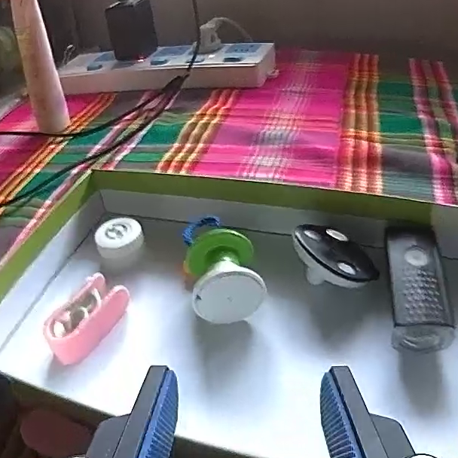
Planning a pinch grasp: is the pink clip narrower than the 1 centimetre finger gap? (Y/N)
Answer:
N
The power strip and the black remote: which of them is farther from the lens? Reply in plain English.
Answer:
It would be the power strip.
